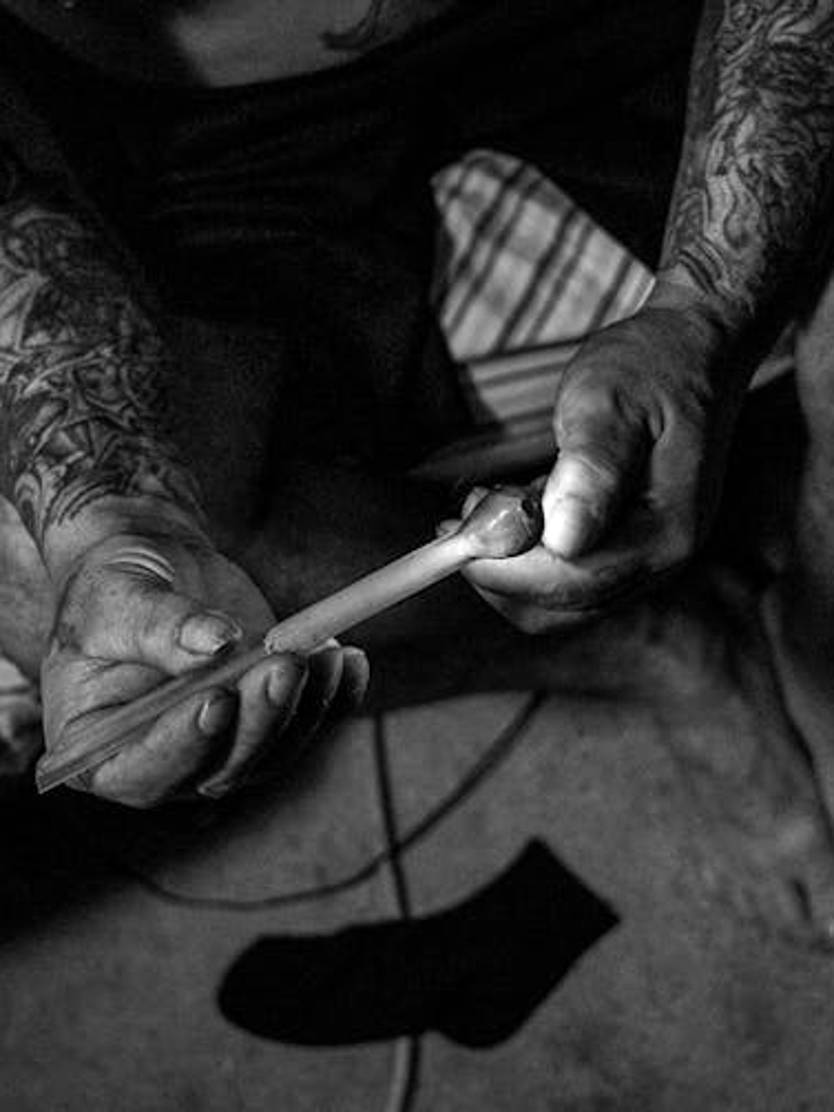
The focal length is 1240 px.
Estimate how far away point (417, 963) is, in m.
0.918
